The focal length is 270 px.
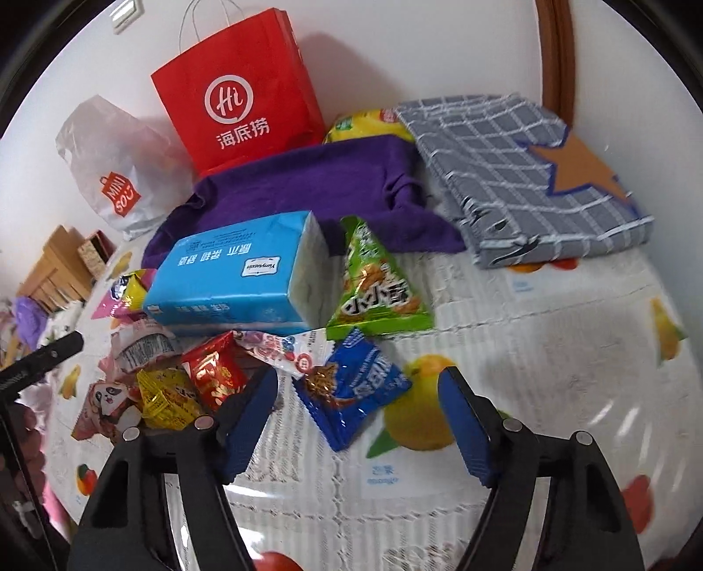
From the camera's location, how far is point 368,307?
17.6 cm

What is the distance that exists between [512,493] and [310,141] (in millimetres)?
438

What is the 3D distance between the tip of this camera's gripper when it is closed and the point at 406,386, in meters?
0.045

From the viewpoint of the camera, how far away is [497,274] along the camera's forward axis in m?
0.200

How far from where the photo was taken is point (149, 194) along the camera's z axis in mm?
354

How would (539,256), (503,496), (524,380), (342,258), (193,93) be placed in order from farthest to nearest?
(193,93), (342,258), (539,256), (524,380), (503,496)

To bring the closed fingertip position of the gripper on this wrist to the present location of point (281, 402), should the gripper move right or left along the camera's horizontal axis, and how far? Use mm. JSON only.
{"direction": "left", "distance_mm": 53}

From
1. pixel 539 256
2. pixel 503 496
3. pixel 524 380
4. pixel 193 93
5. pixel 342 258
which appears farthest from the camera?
pixel 193 93

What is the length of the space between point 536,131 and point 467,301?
1.027 ft

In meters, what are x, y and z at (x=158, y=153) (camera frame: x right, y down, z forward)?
(-0.354, -0.258, 0.332)

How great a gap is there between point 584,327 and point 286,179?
40.6cm

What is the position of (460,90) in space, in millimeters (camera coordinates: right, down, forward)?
(195, -394, 370)

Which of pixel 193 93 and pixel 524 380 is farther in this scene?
pixel 193 93

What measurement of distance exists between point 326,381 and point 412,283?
0.103 m

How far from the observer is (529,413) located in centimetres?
13.2

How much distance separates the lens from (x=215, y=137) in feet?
1.108

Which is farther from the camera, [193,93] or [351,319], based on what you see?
[193,93]

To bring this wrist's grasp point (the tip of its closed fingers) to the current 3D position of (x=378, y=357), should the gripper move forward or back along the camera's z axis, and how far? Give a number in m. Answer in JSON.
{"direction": "forward", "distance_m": 0.034}

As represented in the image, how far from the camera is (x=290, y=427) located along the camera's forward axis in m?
0.159

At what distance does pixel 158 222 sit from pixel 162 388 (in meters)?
0.435

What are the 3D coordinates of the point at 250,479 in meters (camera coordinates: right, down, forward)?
(-0.069, 0.117, 0.137)

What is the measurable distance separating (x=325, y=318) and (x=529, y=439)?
6.54 inches

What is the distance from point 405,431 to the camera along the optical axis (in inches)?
5.67

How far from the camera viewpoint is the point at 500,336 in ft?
0.554

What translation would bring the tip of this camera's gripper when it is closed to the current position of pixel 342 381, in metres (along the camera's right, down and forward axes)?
(-0.010, 0.012, 0.026)

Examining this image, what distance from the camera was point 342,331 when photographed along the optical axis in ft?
0.598

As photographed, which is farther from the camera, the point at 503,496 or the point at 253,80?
the point at 253,80
